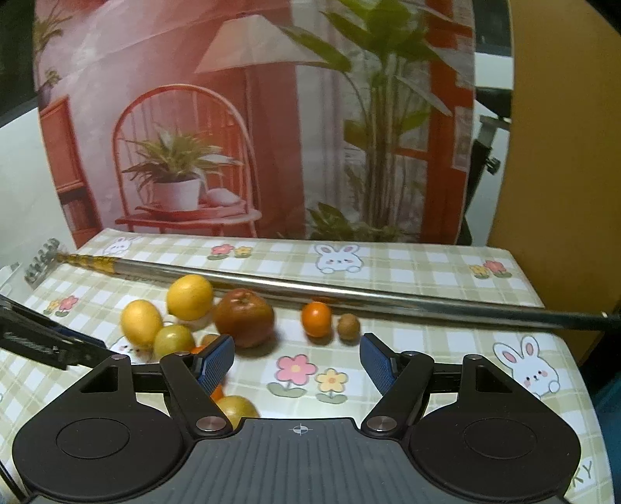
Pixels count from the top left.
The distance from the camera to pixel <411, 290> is 378 millimeters.
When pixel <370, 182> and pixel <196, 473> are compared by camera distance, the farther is pixel <370, 182>.
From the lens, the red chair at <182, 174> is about 667 millimeters away.
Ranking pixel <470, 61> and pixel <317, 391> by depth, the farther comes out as pixel <470, 61>.
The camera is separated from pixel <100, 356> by 177 millimeters.
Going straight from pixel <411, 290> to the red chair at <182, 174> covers 600 millimeters.
